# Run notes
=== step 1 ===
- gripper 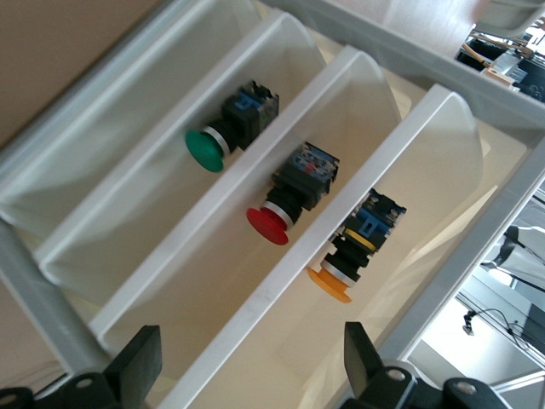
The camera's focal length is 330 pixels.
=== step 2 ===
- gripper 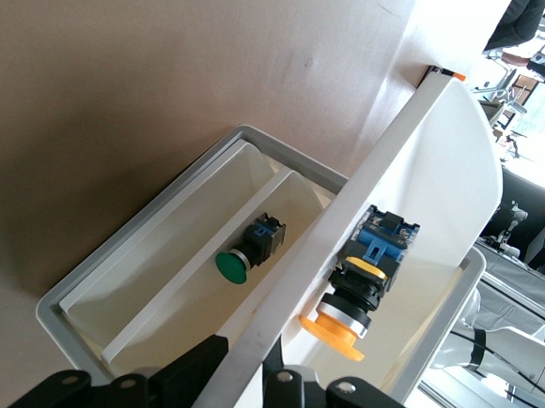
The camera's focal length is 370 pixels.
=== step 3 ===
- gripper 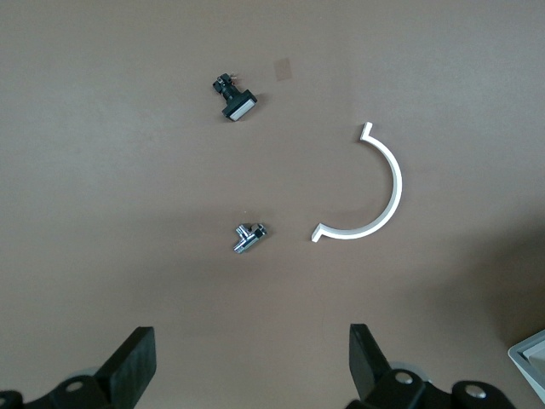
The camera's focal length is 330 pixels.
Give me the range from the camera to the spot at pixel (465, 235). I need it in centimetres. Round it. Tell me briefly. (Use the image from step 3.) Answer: It's 50 centimetres away.
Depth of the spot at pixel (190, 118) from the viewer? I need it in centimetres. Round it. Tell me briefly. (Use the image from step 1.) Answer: The spot at pixel (190, 118) sits about 24 centimetres away.
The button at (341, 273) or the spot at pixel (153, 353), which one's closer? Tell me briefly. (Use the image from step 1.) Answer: The spot at pixel (153, 353), it seems.
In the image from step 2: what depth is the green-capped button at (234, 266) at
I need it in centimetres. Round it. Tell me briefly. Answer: 36 centimetres from the camera.
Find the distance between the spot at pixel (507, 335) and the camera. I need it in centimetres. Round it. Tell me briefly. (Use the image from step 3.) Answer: Somewhere near 52 centimetres.
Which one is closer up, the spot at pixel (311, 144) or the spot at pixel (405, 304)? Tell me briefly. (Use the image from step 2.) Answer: The spot at pixel (405, 304) is the nearer one.
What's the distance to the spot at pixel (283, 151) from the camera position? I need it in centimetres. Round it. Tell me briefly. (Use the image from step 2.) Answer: Approximately 40 centimetres.
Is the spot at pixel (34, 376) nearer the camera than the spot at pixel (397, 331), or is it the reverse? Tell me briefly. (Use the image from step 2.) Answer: Should be the spot at pixel (397, 331).
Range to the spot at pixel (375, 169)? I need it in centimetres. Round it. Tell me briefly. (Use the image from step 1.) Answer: 19 centimetres.
